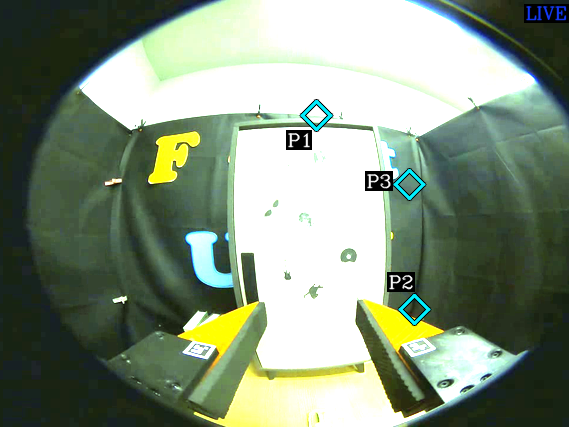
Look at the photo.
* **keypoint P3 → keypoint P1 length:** 76.6 centimetres
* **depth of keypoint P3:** 102.8 centimetres
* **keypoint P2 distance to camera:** 96.1 centimetres
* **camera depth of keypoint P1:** 102.8 centimetres
